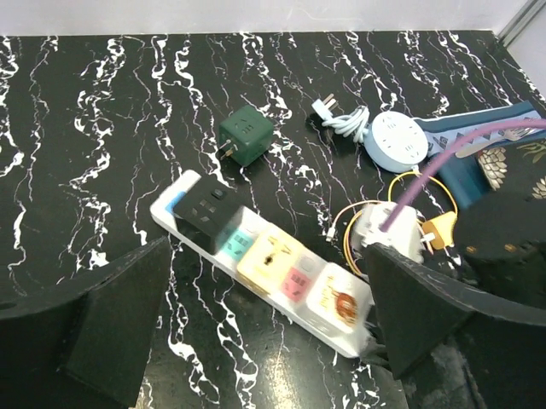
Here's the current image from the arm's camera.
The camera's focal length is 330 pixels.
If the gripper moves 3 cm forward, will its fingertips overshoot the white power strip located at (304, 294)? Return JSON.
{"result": false}

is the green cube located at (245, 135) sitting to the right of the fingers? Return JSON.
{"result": false}

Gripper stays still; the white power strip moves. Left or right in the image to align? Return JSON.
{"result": "left"}

